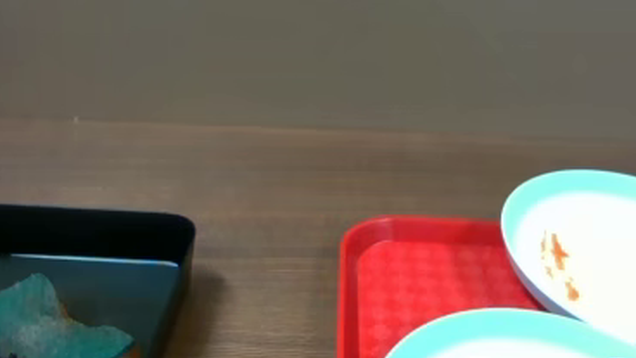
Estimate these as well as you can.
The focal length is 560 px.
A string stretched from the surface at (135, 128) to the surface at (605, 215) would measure 18.1 inches.
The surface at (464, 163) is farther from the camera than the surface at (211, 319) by 8.2 inches.
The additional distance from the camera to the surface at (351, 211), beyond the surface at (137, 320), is 5.1 inches.
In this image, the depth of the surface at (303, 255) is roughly 16.3 inches.
